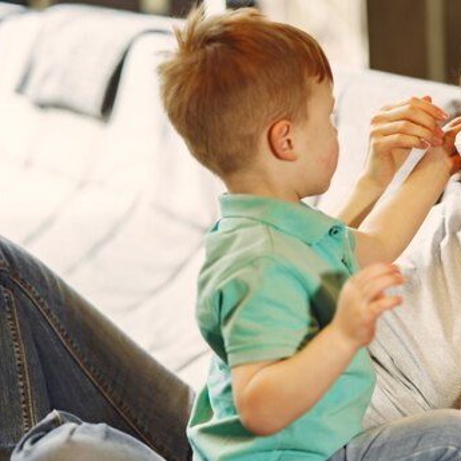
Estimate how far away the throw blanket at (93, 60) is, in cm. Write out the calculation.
Endpoints: (51, 7), (169, 32)
Physical size ~ 24.2 cm
Apparent size = sqrt((169 - 51)**2 + (32 - 7)**2) = 121 px
Focal length ~ 2260 px
Depth = focal length * physical size / apparent size = 2260 * 24.2 / 121 = 452.0 cm
